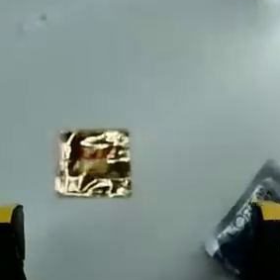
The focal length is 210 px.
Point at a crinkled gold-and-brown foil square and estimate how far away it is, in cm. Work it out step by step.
Position in the image: (94, 162)
Edges: (58, 163), (130, 163)
Size in the image = 130 - 58 = 72 px
True size ≈ 6.3 cm
Distance from the camera = focal length × true size / size in the image = 210 × 6.3 / 72 = 18.4 cm
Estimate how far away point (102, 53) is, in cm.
25.6
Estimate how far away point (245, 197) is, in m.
0.166
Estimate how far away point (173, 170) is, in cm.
17.9
